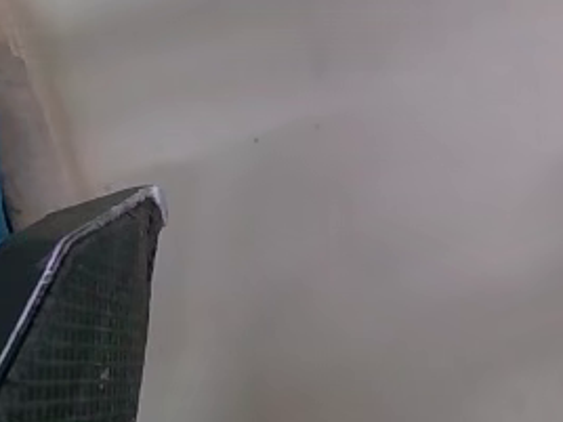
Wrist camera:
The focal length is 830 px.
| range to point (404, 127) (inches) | 5.0 |
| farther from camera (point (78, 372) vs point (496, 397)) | point (496, 397) |
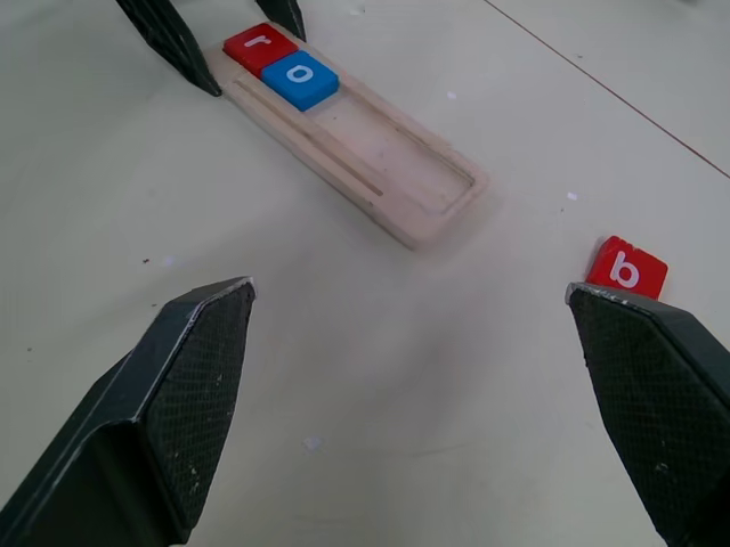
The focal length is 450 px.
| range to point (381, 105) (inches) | 9.5 |
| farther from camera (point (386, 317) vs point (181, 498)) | point (386, 317) |
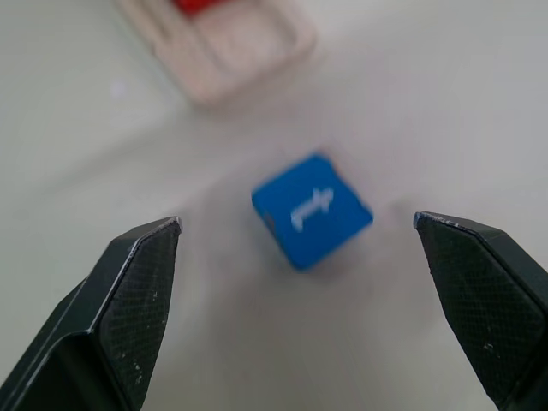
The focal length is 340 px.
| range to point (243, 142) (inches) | 4.6 |
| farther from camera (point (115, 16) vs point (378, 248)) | point (115, 16) |
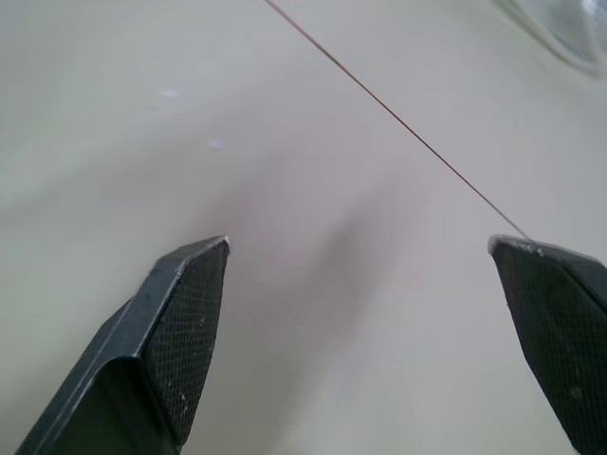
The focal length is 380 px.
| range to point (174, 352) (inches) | 2.6 |
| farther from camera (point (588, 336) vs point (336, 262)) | point (336, 262) |
